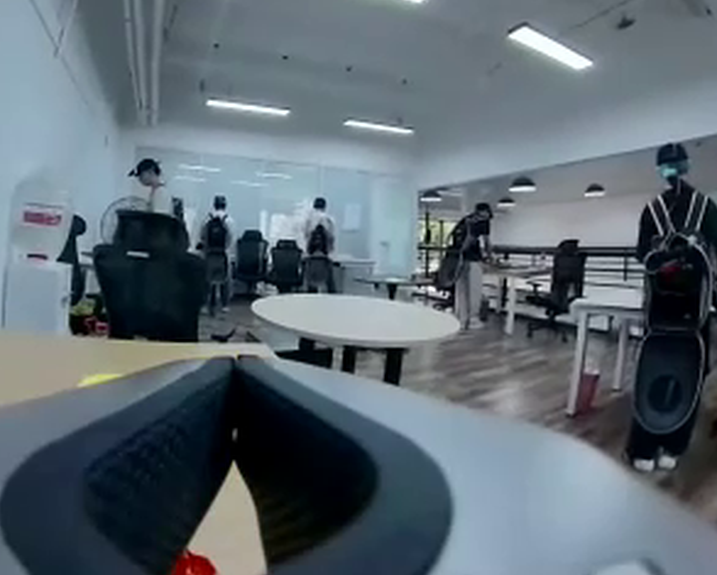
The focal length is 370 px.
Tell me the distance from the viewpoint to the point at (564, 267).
434.6cm.
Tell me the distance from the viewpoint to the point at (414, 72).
505.9cm.
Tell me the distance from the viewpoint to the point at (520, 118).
496.7cm.
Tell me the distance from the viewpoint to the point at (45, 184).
131.8cm.
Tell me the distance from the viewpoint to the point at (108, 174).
374.1cm.
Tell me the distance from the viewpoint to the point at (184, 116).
435.2cm.
